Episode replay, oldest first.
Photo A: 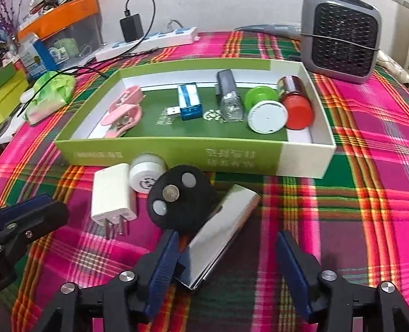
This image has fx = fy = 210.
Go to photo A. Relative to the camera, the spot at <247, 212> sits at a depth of 12.8 centimeters.
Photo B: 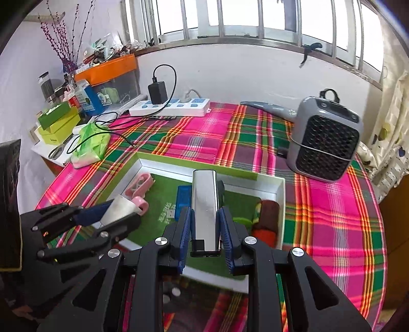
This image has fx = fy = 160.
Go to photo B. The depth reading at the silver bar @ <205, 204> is 12.5 centimeters.
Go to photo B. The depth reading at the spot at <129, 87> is 56.5 centimeters.
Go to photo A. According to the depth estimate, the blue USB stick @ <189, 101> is 20.2 centimeters from the camera.
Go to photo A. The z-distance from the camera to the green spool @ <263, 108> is 16.0 centimeters.
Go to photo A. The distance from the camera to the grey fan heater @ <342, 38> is 19.7 centimeters.
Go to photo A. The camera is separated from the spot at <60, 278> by 11.7 centimeters.
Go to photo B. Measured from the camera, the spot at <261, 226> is 15.4 centimeters away.
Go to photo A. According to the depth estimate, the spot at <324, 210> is 12.7 centimeters from the camera.
